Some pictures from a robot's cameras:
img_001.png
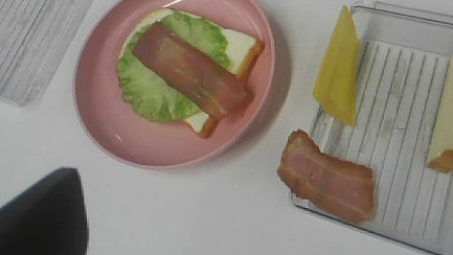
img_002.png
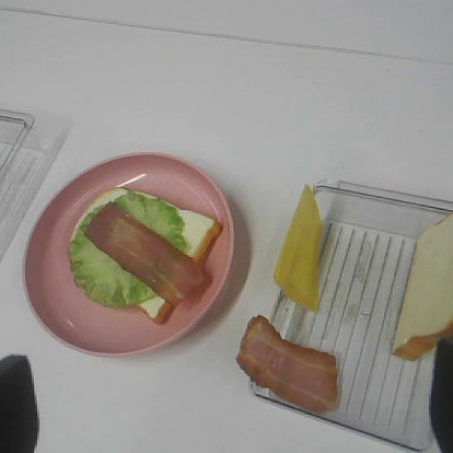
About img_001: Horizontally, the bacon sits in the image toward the right.
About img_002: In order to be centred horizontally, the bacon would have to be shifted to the left.
